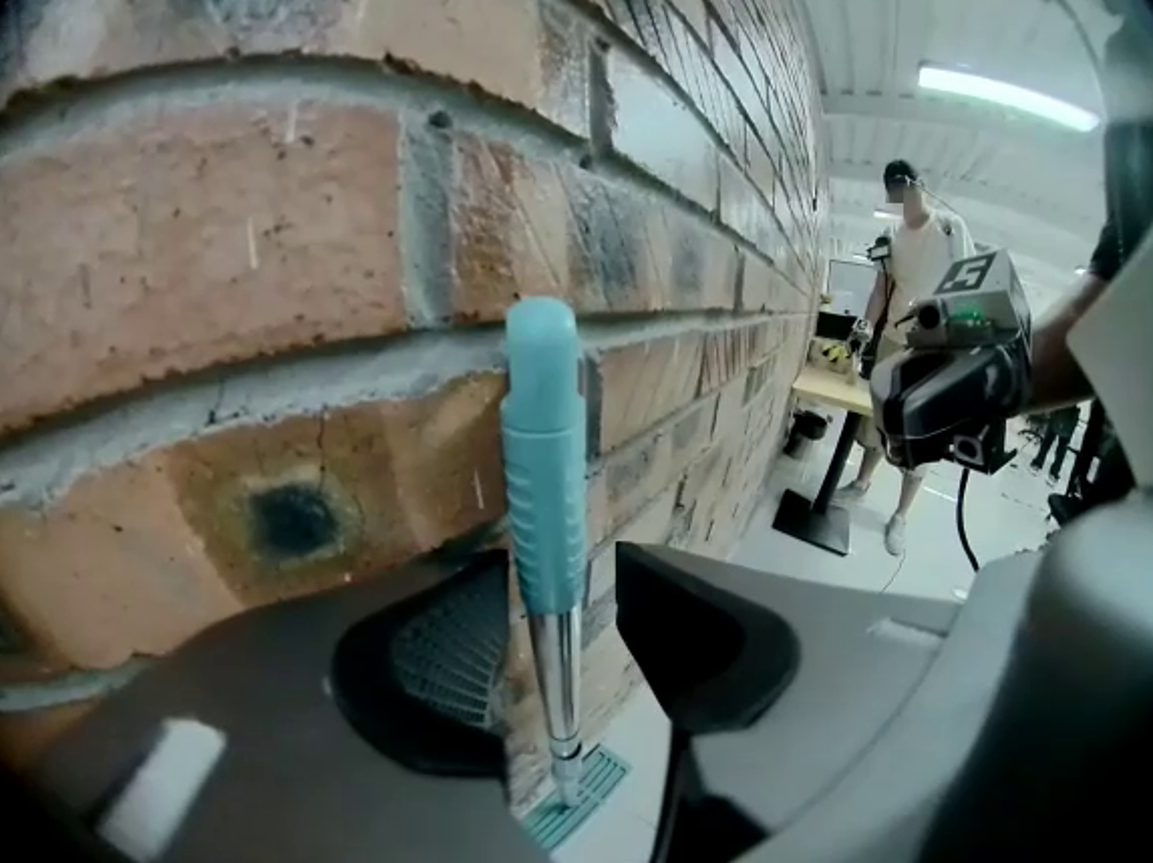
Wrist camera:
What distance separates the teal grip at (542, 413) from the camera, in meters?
Depth: 0.080 meters.
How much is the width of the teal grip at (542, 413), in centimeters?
Just about 2.3 centimeters.
